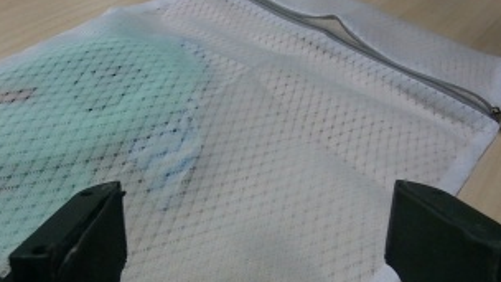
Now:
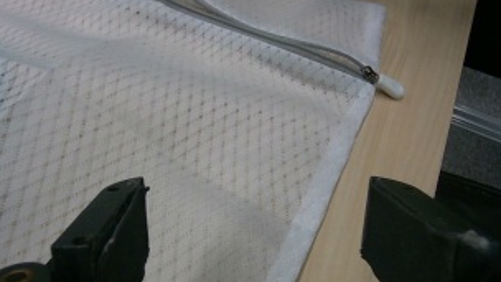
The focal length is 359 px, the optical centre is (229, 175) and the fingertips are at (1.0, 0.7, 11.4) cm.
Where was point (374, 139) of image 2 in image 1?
[495, 166]
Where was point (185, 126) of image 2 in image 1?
[340, 124]
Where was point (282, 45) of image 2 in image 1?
[421, 79]
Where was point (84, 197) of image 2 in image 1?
[263, 158]
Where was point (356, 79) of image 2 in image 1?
[484, 116]
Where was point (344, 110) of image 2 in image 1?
[469, 139]
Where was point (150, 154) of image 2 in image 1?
[312, 139]
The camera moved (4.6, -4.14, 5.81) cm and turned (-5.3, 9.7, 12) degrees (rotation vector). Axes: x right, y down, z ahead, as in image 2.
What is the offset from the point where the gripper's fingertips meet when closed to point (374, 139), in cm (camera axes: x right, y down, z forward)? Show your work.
Same point in image 1: (495, 166)
Lens distortion: small
With the camera's turn undone = (495, 166) rotated by (5.3, -9.7, -12) degrees = (404, 91)
Disparity in y = 91 - 139 = -48 px
Pixels from centre = 91 - 175 = -84 px
Depth = (focal length * move down - pixels from centre * move ahead) / disparity = (359 * (-4.14) - (-84) * 5.81) / (-48) = (-1486.26 - (-488.04)) / (-48) = -998.22 / (-48) = 20.8 cm
Right of the camera = (x - centre x) * depth / focal length = (374 - 229) * 20.8 / 359 = 8.4 cm
Down from the camera = (y - centre y) * depth / focal length = (139 - 175) * 20.8 / 359 = -2.1 cm
Offset = (right, down, depth) - fingertips = (8.4, -2.1, 20.8) - (1.0, 0.7, 11.4) = (7.4, -2.8, 9.4) cm
Between the fingers? no
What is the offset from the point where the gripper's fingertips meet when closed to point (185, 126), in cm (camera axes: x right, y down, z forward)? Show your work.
Same point in image 1: (340, 124)
Lens distortion: small
With the camera's turn undone = (340, 124) rotated by (5.3, -9.7, -12) degrees = (262, 77)
Disparity in x = 262 - 185 = 77 px
Pixels from centre = 262 - 229 = 33 px
Depth = (focal length * move right - pixels from centre * move ahead) / disparity = (359 * 4.6 - 33 * 5.81) / 77 = (1651.4 - 191.73) / 77 = 1459.67 / 77 = 19.0 cm
Right of the camera = (x - centre x) * depth / focal length = (185 - 229) * 19.0 / 359 = -2.3 cm
Down from the camera = (y - centre y) * depth / focal length = (126 - 175) * 19.0 / 359 = -2.6 cm
Offset = (right, down, depth) - fingertips = (-2.3, -2.6, 19.0) - (1.0, 0.7, 11.4) = (-3.3, -3.3, 7.6) cm
Between the fingers? no
